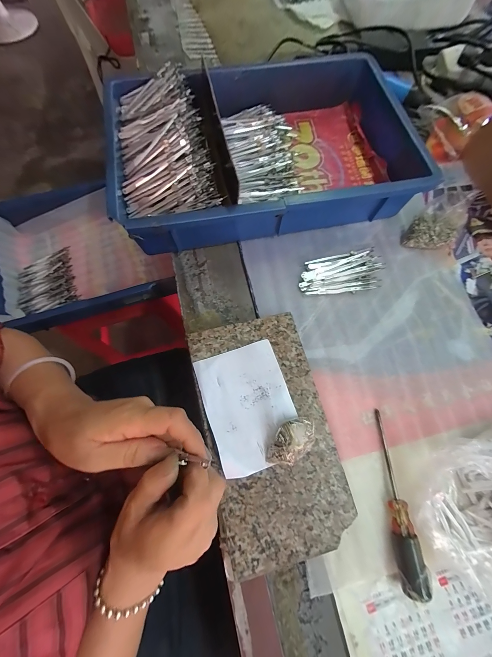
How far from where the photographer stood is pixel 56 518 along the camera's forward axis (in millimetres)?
203

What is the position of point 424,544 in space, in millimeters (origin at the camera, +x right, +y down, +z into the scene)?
(177, 214, 240)

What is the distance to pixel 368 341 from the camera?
1.058ft

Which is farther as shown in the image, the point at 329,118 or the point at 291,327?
the point at 329,118

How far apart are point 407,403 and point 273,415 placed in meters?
0.176

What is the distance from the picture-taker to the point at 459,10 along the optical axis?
503 mm

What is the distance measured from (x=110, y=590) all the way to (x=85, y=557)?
0.035m

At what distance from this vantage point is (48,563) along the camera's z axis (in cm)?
19.6

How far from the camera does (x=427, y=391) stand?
30.6 centimetres

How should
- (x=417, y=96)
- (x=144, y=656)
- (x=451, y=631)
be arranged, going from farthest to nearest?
(x=417, y=96)
(x=144, y=656)
(x=451, y=631)

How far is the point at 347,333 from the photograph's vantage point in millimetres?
327

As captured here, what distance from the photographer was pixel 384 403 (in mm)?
300

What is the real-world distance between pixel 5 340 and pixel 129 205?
218 millimetres

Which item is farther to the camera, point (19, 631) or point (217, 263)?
point (217, 263)

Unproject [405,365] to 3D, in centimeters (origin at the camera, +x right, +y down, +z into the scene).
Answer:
(20.6, 4.8, 31.3)

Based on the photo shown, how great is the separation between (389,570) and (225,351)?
11.16 inches

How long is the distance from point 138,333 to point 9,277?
0.568 meters

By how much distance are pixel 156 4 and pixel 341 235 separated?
2.480 feet

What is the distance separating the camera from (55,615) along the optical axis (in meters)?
0.185

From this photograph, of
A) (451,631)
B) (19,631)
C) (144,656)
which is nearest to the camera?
(19,631)

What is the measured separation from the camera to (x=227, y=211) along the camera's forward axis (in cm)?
29.1

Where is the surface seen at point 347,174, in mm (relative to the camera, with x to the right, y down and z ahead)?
(173, -262, 411)
